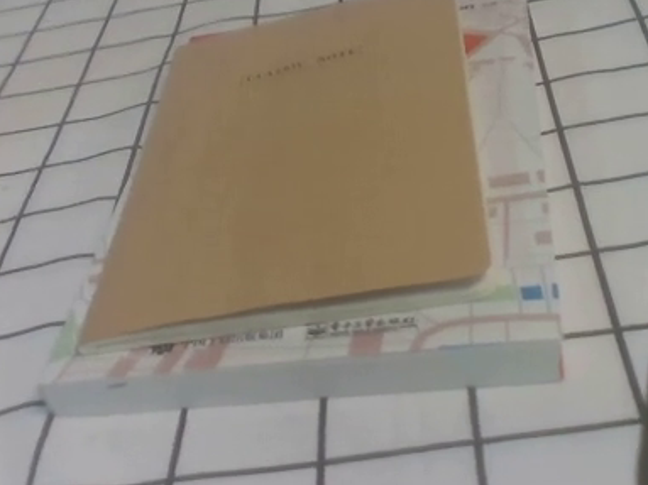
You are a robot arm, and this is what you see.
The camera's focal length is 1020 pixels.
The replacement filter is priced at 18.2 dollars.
I need the actual distance from the surface at (239,125) to the surface at (344,374), not the on-screen one.
14.6 centimeters.
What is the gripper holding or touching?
Nothing that can be seen; no gripper is clearly in view.
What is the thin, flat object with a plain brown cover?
A notebook
in the picture how much farther away the surface at (80,203) is than the tan notebook @ (308,158)
6.2 centimeters.
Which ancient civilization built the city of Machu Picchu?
Machu Picchu was built by the Inca civilization.
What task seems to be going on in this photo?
It isn't clear, but it may involve stacking or picking up books.
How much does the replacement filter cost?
The replacement filter costs 18.2 dollars.
